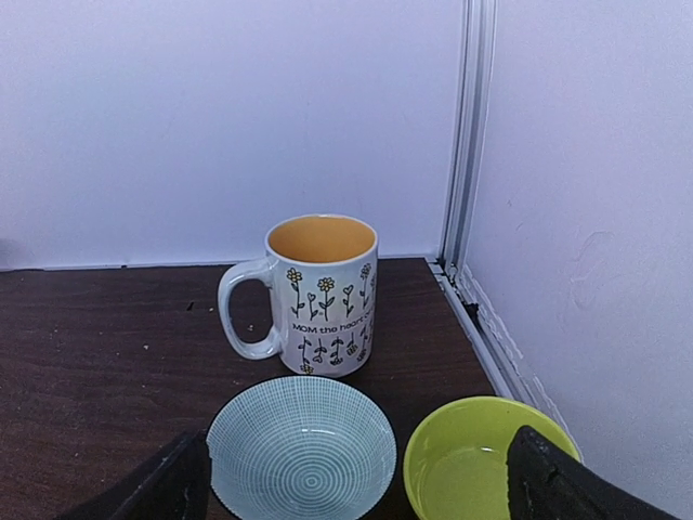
- how far ahead of the gripper tips is the striped bowl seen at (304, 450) along its axis
Measure in inches. Number only.
= 3.6
- In which lateral direction, left or right, does the striped bowl sit relative to the gripper?
= left
